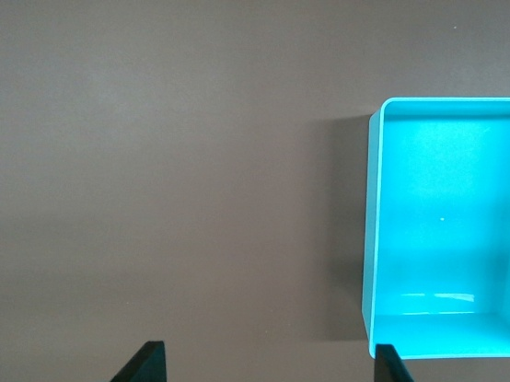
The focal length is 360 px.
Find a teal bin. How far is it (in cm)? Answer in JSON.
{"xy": [475, 189], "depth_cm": 50.8}
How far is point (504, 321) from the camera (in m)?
0.531
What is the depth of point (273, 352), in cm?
56.5
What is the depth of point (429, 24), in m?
0.461
